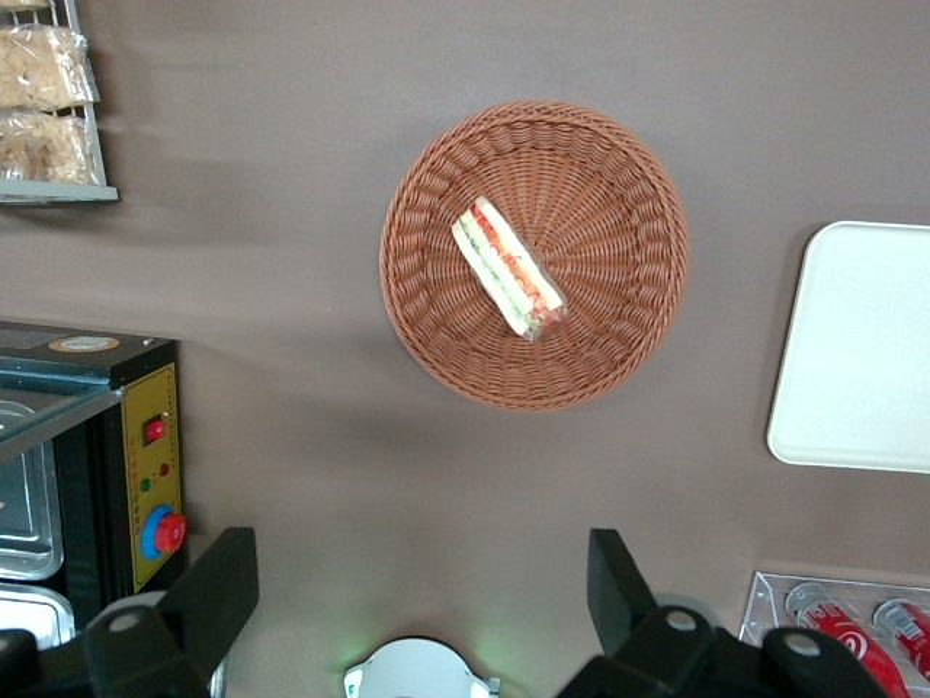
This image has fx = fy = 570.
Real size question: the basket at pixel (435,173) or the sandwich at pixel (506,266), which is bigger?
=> the basket
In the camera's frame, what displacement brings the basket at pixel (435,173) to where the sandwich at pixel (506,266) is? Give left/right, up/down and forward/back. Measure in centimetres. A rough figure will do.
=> 7 cm to the right, 9 cm down, 4 cm back
